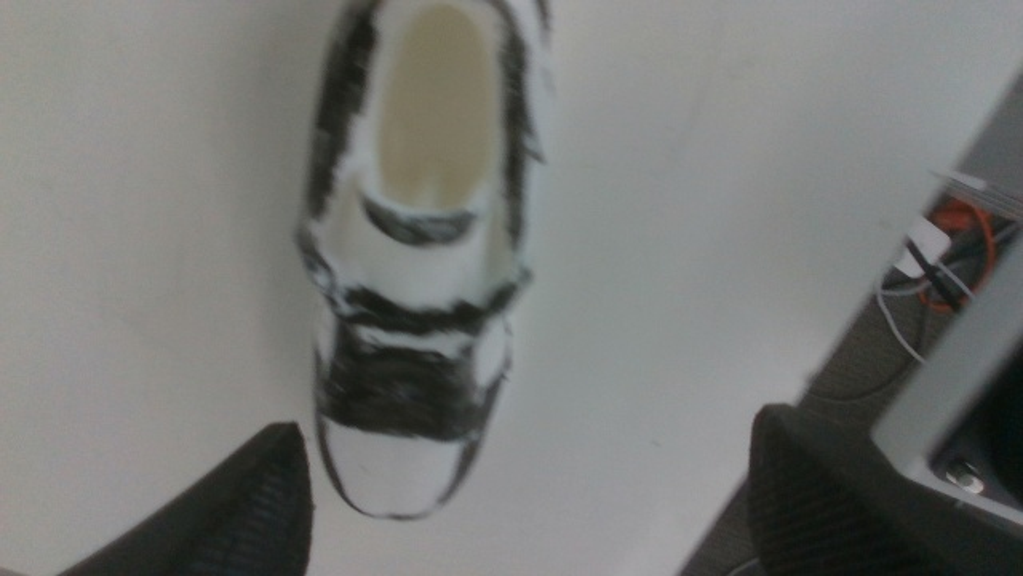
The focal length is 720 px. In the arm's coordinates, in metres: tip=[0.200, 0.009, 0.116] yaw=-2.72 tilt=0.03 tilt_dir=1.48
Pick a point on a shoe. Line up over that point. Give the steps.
Shoe: pixel (413, 333)
Spot straight below the gripper: (528, 257)
Offset right in the picture ≈ -0.026 m
Offset up in the picture ≈ 0.006 m (as if seen from straight overhead; perspective puts the point's pixel below the landing spot)
Picture right, in the arm's axes = (cos(yaw), sin(yaw)) = (cos(-2.72), sin(-2.72)) = (-0.912, -0.409)
Picture up, in the arm's axes = (-sin(yaw), cos(yaw)) = (0.409, -0.912)
Move = offset right · picture right + offset up · picture up = -0.026 · (-0.912, -0.409) + 0.006 · (0.409, -0.912) = (0.026, 0.005) m
Goal = tip + move = (0.200, 0.009) + (0.026, 0.005) = (0.226, 0.014) m
Distance to move = √(0.026² + 0.005²) = 0.026 m
Lined up already (within 0.02 m)? 0.026 ≥ 0.02, so no
